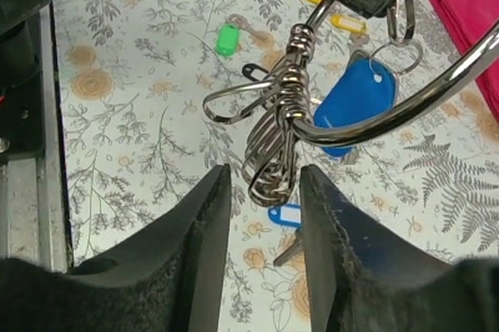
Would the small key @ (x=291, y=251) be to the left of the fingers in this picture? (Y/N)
N
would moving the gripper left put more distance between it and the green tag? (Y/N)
N
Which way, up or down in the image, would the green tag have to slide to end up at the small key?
Down
